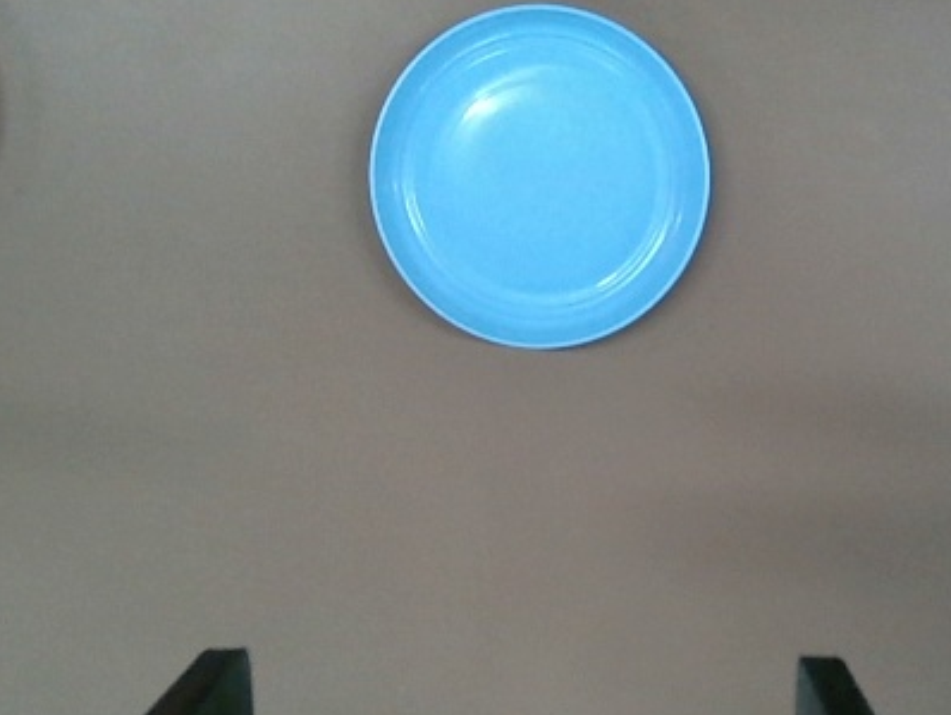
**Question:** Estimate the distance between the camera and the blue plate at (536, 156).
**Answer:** Roughly 55.5 cm

